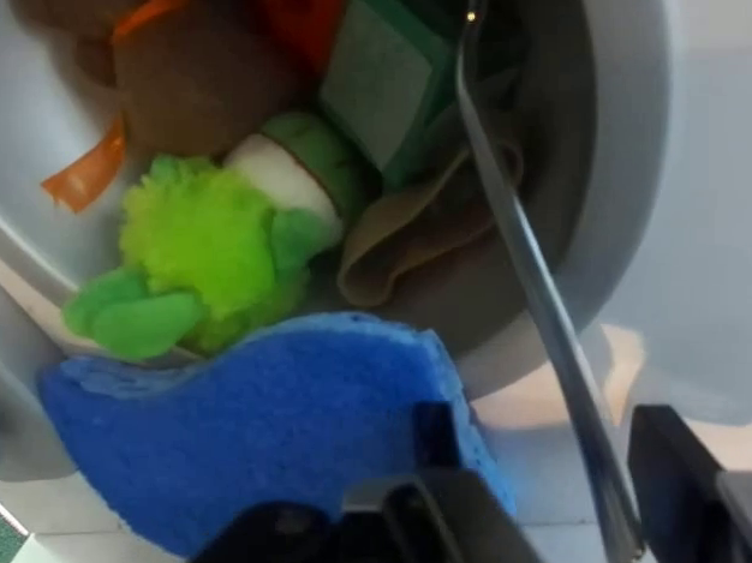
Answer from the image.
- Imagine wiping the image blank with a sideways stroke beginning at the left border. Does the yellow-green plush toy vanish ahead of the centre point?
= yes
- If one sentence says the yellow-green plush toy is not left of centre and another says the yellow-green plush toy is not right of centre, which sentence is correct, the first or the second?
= the second
